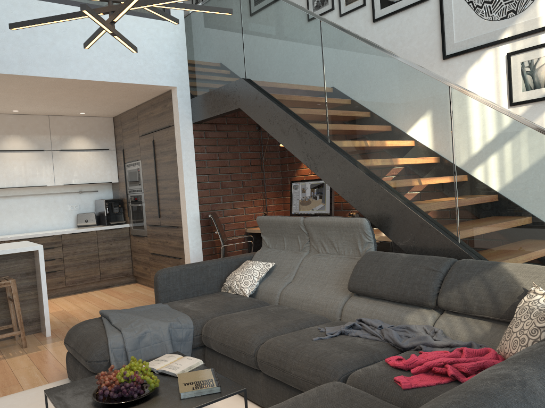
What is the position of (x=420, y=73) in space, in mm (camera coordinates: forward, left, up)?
(2943, -921, 815)

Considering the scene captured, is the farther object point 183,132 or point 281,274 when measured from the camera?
point 183,132

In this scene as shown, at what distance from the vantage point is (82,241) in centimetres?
629

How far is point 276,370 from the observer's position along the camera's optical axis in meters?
2.41

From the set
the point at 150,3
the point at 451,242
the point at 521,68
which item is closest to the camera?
the point at 150,3

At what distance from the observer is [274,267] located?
12.6 ft

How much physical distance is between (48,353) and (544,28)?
4.56 meters

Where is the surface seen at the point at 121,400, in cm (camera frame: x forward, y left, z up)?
(206, 66, -86)

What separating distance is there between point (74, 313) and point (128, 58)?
2808 mm

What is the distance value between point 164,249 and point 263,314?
2990 mm

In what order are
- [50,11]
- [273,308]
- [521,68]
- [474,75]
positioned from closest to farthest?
[273,308] → [521,68] → [474,75] → [50,11]

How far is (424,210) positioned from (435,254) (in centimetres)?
29

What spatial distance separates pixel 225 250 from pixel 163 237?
3.74 feet

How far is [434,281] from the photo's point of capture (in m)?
2.56

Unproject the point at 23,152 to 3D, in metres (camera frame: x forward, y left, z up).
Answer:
(6.11, 3.23, 0.67)

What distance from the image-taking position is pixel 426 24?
4.18 metres

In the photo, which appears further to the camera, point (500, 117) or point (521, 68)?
point (521, 68)

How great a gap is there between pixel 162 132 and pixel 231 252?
164cm

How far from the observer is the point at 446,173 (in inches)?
112

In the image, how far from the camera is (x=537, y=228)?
2.46 metres

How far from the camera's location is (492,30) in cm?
370

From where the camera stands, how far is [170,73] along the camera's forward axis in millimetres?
5120

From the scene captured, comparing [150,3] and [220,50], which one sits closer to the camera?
[150,3]
